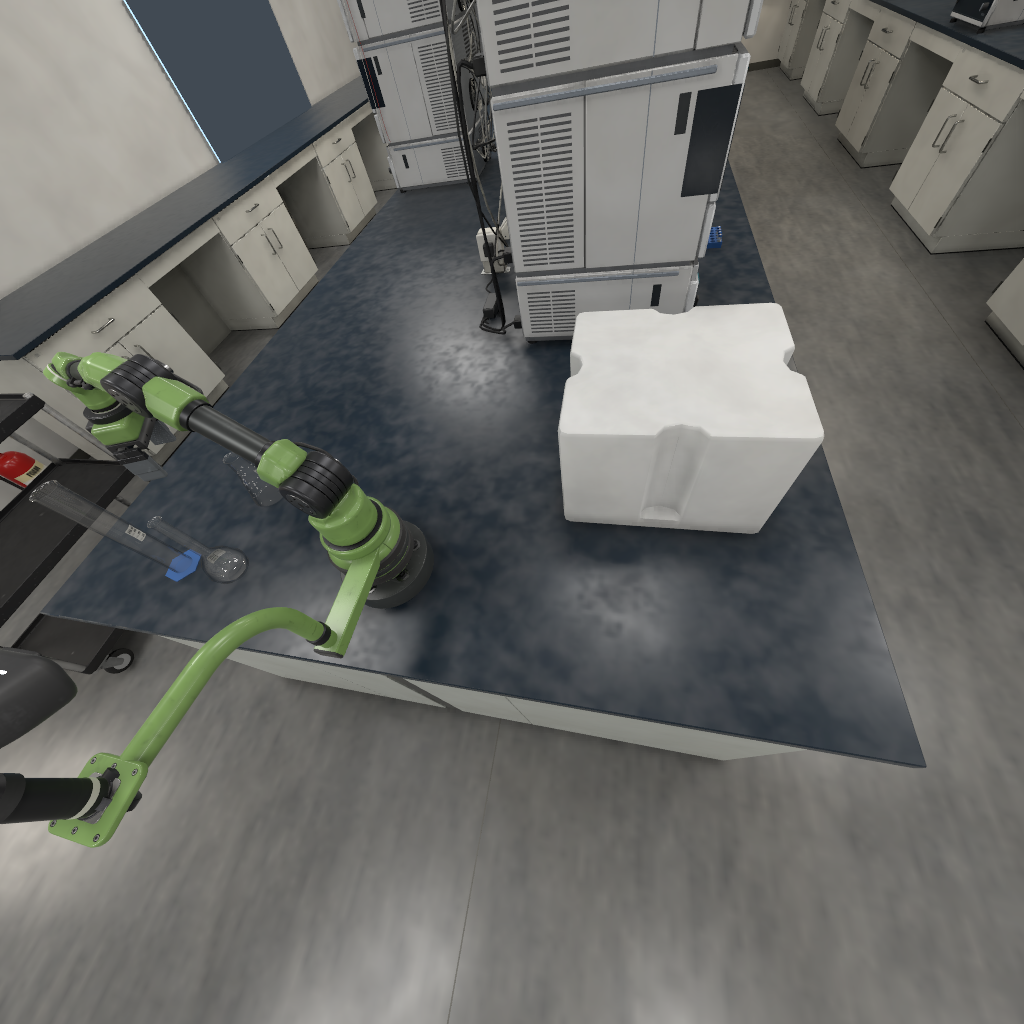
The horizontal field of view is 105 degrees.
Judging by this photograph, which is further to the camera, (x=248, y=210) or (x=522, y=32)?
(x=248, y=210)

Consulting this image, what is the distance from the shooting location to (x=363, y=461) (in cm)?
99.8

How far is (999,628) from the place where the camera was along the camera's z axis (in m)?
1.268

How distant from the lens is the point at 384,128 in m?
1.908

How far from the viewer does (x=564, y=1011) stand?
3.155ft

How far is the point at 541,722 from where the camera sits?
3.969 ft

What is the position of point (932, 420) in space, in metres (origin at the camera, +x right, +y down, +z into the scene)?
(1.875, -0.408, 1.746)

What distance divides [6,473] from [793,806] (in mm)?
3689

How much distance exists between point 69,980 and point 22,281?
3272 millimetres

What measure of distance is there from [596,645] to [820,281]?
3007 mm

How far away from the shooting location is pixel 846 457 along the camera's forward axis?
5.603 feet

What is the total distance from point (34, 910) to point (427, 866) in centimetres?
128.8

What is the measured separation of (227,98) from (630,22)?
4.532 metres

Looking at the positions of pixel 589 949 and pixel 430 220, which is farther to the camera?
pixel 430 220

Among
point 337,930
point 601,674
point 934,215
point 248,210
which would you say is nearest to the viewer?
point 601,674

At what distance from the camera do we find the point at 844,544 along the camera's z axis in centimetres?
69.2

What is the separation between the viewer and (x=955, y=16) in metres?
2.285

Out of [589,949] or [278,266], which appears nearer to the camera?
[589,949]

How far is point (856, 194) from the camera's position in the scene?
116.70 inches

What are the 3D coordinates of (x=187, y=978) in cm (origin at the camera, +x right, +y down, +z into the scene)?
(-91.1, 130.9, 109.9)

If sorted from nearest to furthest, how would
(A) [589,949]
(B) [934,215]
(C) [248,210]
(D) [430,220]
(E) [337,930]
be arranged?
(A) [589,949]
(E) [337,930]
(D) [430,220]
(B) [934,215]
(C) [248,210]

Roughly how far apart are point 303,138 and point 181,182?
1.046 metres

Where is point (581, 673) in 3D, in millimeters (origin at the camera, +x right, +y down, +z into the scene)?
(114, 264, 640)
